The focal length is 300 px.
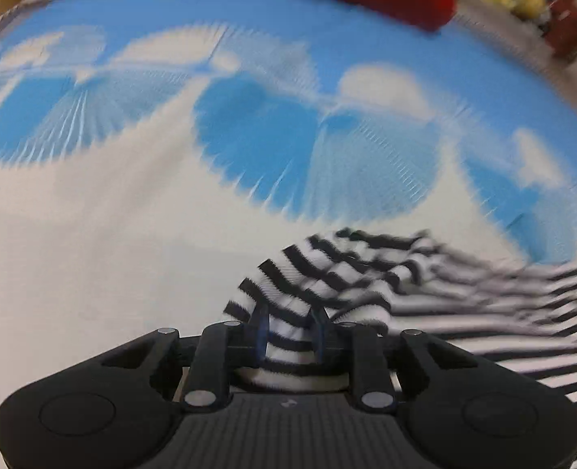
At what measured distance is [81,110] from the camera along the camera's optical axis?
20.9 cm

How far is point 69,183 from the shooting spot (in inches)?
6.74

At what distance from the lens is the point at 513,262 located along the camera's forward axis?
20.6 centimetres

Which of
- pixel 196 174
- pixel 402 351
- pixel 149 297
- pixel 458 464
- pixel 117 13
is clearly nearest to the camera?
pixel 458 464

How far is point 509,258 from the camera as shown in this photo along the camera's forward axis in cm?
20.8

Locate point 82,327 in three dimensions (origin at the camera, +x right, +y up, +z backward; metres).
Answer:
(-0.113, -0.050, -0.130)

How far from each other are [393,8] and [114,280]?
0.71 m

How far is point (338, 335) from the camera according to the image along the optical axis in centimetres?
9.9

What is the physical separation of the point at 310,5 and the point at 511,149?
42.9cm

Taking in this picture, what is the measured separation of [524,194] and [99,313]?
40.7 cm

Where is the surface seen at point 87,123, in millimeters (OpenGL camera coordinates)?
(-173, 96, -203)

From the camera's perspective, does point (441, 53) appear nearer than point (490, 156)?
No

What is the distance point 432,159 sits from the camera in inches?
9.87

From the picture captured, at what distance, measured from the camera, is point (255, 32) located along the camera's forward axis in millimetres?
332

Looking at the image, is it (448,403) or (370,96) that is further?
(370,96)

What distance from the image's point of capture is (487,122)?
1.089 feet

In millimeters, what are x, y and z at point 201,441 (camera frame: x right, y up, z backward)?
(-17, -39, -45)

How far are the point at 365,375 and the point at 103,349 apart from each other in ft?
0.44

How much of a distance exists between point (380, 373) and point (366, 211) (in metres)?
0.15

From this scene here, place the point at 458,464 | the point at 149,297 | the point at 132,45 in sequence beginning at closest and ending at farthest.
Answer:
the point at 458,464 < the point at 149,297 < the point at 132,45

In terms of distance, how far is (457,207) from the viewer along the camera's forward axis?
0.737 ft

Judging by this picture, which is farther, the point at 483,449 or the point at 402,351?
the point at 402,351

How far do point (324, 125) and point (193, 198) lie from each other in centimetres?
13.1
